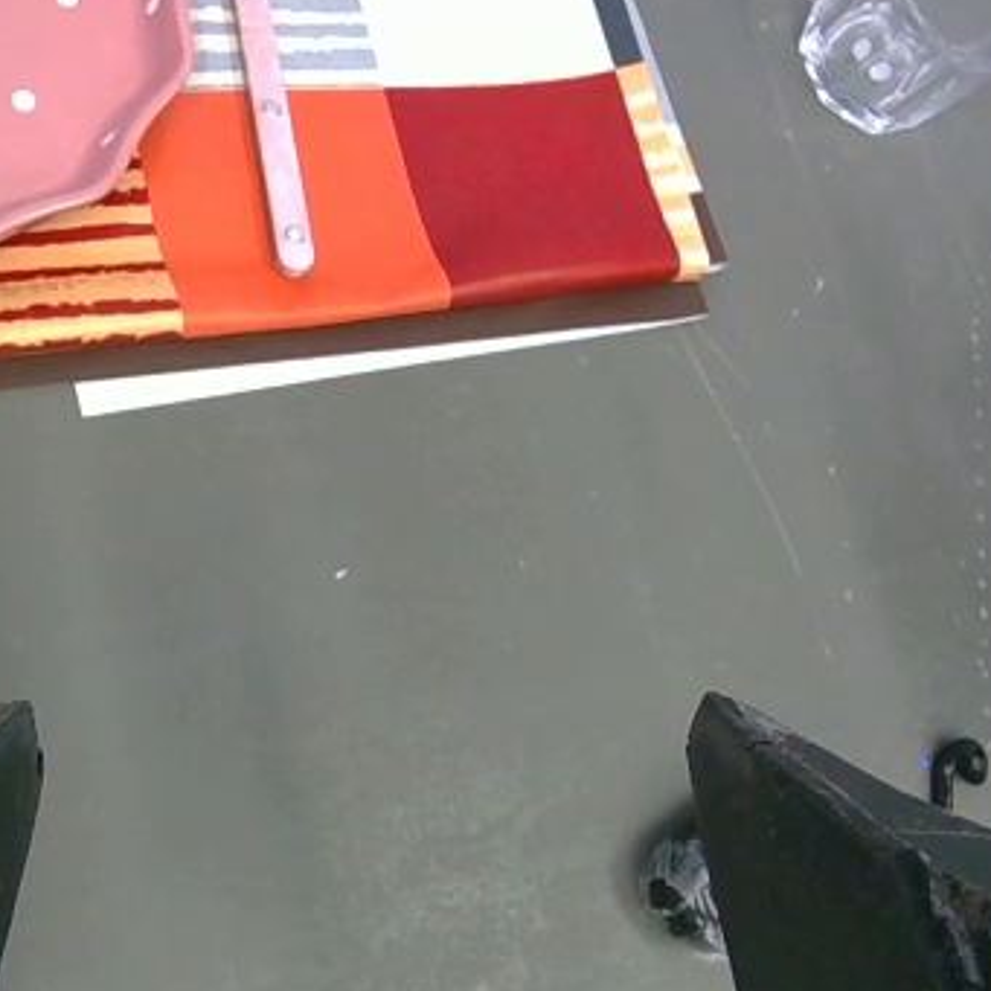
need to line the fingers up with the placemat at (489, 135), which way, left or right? right
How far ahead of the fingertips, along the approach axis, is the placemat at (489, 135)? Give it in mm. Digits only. 300
